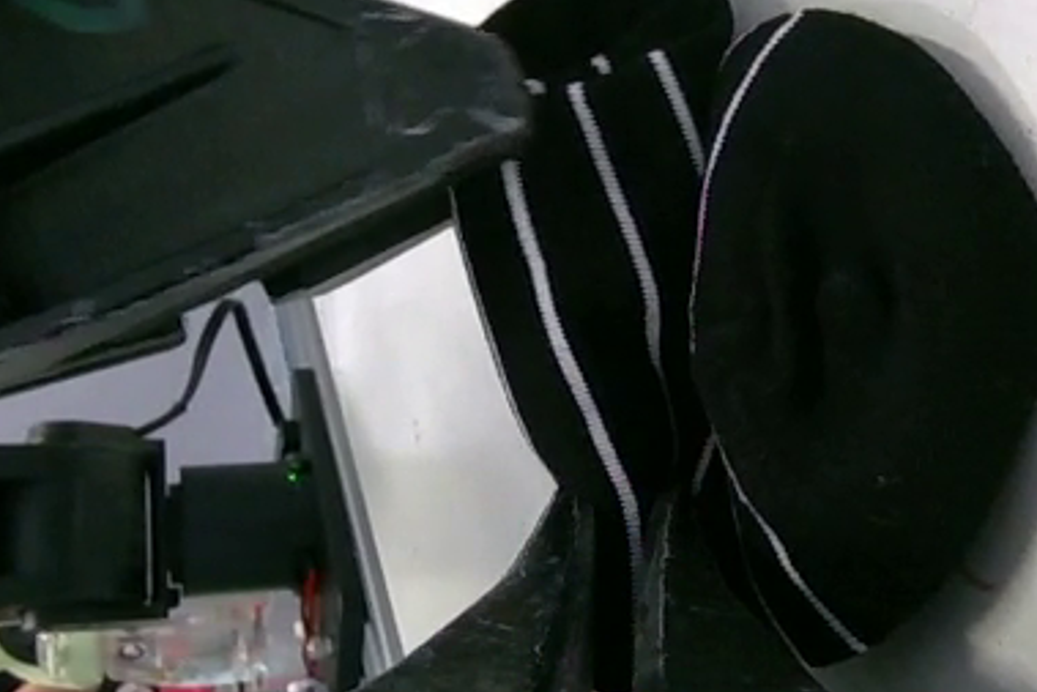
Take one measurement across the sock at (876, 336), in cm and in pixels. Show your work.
True size ~ 6.4 cm
Edge pixels: (876, 25), (876, 641)
Size in pixels = 641 - 25 = 616 px
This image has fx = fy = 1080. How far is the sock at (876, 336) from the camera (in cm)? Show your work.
Depth = focal length * true size / size in pixels = 1080 * 6.4 / 616 = 11.2 cm
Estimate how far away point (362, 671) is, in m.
0.460
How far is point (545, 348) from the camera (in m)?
0.137
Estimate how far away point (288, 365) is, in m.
0.617
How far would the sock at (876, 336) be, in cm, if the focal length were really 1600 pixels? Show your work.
Depth = focal length * true size / size in pixels = 1600 * 6.4 / 616 = 16.6 cm
